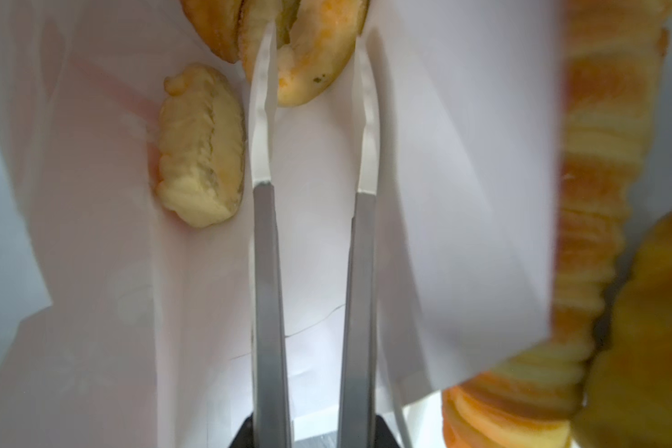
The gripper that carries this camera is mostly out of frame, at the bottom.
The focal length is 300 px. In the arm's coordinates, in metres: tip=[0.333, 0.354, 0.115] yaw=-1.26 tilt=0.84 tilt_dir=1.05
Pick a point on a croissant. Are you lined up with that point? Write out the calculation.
Croissant: pixel (666, 348)
Going straight down, the gripper lands at: (411, 370)
Error right in the image: about 0.091 m
Error up in the image: about 0.024 m
Image right, in the arm's axes = (cos(yaw), sin(yaw)) = (cos(-1.26), sin(-1.26)) = (0.306, -0.952)
Image up, in the arm's axes = (-sin(yaw), cos(yaw)) = (0.952, 0.306)
Move = error right * image right + error up * image up = 0.091 * (0.306, -0.952) + 0.024 * (0.952, 0.306) = (0.051, -0.079) m
Target = tip + move = (0.333, 0.354) + (0.051, -0.079) = (0.384, 0.275) m
Distance to move = sqrt(0.051^2 + (-0.079)^2) = 0.094 m
Lined up (within 0.02 m)? 0.094 >= 0.02, so no
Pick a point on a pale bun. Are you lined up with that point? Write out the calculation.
Pale bun: pixel (201, 144)
Going straight down, the gripper lands at: (411, 370)
Error right in the image: about -0.092 m
Error up in the image: about 0.122 m
Image right, in the arm's axes = (cos(yaw), sin(yaw)) = (cos(-1.26), sin(-1.26)) = (0.306, -0.952)
Image up, in the arm's axes = (-sin(yaw), cos(yaw)) = (0.952, 0.306)
Move = error right * image right + error up * image up = -0.092 * (0.306, -0.952) + 0.122 * (0.952, 0.306) = (0.088, 0.125) m
Target = tip + move = (0.333, 0.354) + (0.088, 0.125) = (0.421, 0.479) m
Distance to move = sqrt(0.088^2 + 0.125^2) = 0.153 m
Lined up (within 0.02 m)? 0.153 >= 0.02, so no
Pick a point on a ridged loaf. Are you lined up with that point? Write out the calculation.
Ridged loaf: pixel (591, 182)
Going straight down, the gripper lands at: (411, 370)
Error right in the image: about 0.078 m
Error up in the image: about 0.077 m
Image right, in the arm's axes = (cos(yaw), sin(yaw)) = (cos(-1.26), sin(-1.26)) = (0.306, -0.952)
Image up, in the arm's axes = (-sin(yaw), cos(yaw)) = (0.952, 0.306)
Move = error right * image right + error up * image up = 0.078 * (0.306, -0.952) + 0.077 * (0.952, 0.306) = (0.097, -0.051) m
Target = tip + move = (0.333, 0.354) + (0.097, -0.051) = (0.430, 0.303) m
Distance to move = sqrt(0.097^2 + (-0.051)^2) = 0.110 m
Lined up (within 0.02 m)? 0.110 >= 0.02, so no
